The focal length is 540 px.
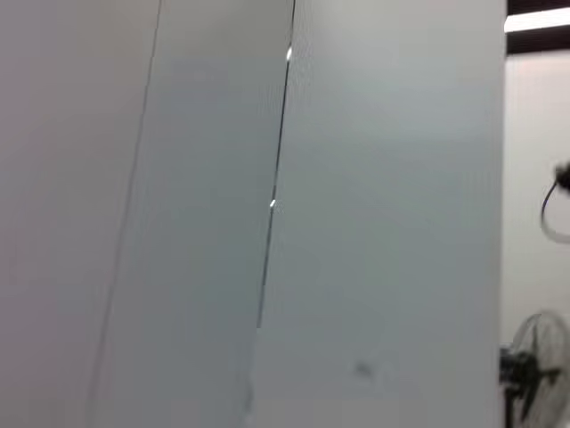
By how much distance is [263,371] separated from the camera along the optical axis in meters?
0.95

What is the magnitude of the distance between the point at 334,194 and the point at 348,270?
5.58 inches

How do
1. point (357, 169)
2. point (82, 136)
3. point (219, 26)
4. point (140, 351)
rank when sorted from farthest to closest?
point (357, 169) → point (219, 26) → point (140, 351) → point (82, 136)

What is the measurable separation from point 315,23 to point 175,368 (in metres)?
0.71

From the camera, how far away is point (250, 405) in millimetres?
945

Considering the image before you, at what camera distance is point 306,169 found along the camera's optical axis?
1.01m

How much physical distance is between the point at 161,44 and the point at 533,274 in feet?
7.30

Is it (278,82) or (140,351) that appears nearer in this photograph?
(140,351)

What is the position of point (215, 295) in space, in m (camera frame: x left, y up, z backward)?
(0.098, -0.124, -0.846)

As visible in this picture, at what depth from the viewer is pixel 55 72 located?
1.851ft

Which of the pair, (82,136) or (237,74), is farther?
(237,74)

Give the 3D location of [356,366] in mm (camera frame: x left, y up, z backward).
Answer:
(-128, -248, -900)

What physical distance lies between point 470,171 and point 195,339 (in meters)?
0.52

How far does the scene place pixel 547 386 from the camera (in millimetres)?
2401

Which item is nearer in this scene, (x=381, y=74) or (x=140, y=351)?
(x=140, y=351)

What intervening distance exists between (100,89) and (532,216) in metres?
2.35

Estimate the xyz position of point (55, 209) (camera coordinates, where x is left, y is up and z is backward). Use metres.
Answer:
(0.231, 0.008, -0.567)

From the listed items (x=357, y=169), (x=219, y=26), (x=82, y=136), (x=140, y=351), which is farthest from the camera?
(x=357, y=169)

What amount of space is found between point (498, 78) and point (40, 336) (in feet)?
2.64

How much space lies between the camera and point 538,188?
8.372ft

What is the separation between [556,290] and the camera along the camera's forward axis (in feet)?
7.91

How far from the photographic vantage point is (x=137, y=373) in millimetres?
686

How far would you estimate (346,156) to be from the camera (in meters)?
0.99
